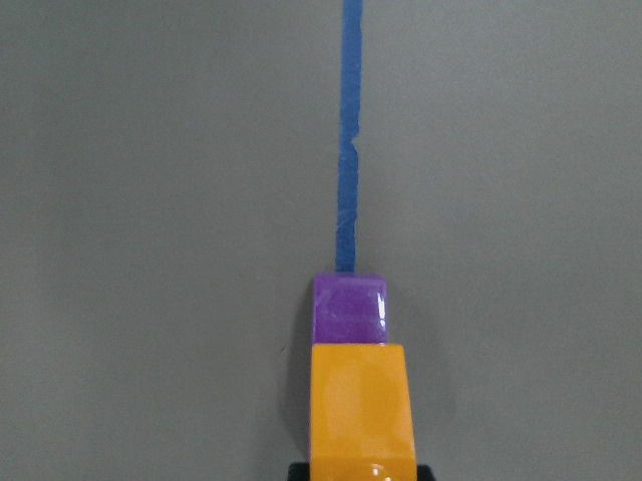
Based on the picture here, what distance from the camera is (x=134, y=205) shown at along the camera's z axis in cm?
22.3

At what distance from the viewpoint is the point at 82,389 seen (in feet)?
0.730

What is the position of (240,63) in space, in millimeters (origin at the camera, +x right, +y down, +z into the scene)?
(-40, -85, 224)

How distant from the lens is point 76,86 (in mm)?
223

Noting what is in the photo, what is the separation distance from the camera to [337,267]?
22.4 cm

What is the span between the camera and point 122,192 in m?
0.223

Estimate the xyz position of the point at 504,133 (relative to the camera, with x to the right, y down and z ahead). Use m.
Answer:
(0.088, -0.051, 0.224)

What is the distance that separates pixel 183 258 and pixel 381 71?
0.131 m

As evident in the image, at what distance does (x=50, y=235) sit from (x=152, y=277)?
2.09 inches

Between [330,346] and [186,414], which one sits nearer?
[330,346]

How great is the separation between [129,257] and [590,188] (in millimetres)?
225

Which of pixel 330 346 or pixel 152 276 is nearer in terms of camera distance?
pixel 330 346

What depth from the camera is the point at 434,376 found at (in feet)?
0.733

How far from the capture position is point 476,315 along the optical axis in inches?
8.81

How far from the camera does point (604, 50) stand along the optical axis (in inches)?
8.84

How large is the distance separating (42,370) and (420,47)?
240 millimetres

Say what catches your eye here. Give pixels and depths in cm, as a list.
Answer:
- orange trapezoid (361, 412): 15.1 cm
- purple brick (348, 309): 19.7 cm

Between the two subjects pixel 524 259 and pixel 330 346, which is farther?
pixel 524 259
